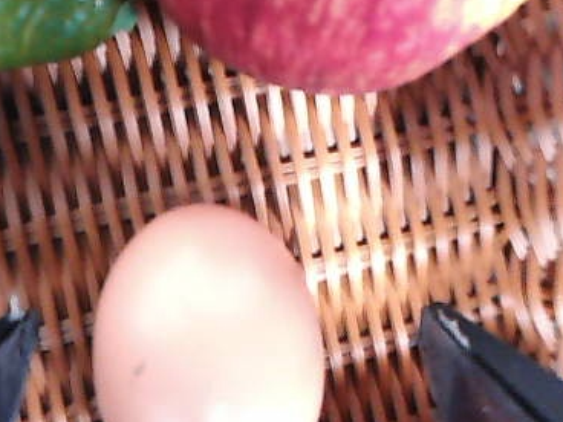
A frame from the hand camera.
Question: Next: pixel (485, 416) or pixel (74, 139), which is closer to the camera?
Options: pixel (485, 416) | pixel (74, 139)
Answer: pixel (485, 416)

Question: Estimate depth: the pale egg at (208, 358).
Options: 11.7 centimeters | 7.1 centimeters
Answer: 11.7 centimeters

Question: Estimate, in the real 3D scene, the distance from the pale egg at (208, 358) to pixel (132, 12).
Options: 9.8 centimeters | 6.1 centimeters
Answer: 6.1 centimeters

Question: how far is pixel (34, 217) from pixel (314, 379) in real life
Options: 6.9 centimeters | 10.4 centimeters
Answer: 6.9 centimeters

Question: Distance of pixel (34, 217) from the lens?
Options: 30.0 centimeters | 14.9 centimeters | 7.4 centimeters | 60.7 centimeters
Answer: 14.9 centimeters

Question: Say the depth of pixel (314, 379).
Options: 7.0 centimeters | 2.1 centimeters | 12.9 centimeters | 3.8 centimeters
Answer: 12.9 centimeters

